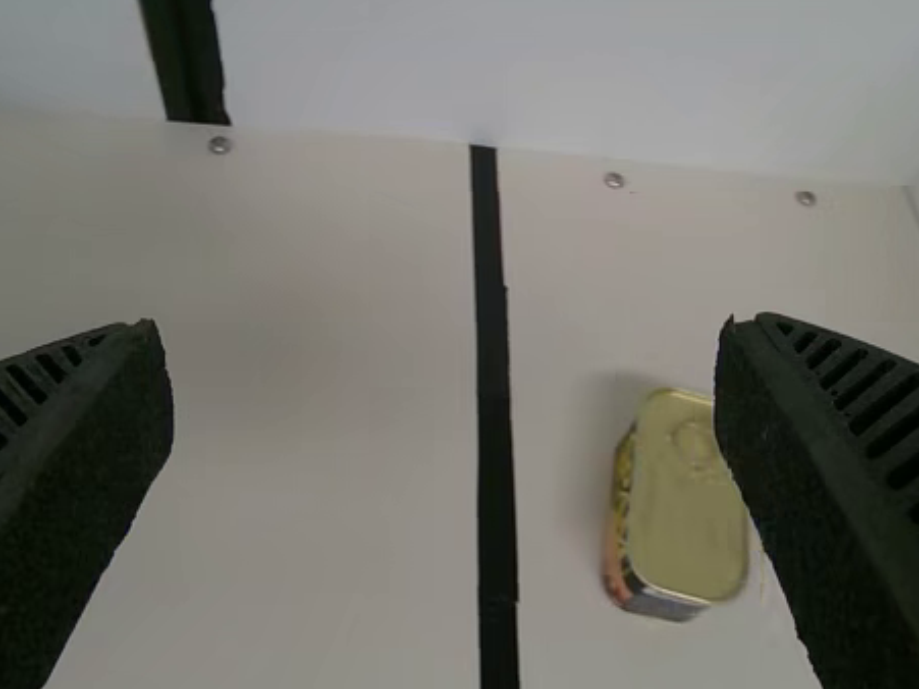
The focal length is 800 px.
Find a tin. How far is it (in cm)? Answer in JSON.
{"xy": [681, 502], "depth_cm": 36.8}
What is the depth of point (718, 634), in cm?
38.1
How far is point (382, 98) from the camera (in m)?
0.503
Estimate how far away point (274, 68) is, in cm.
47.9
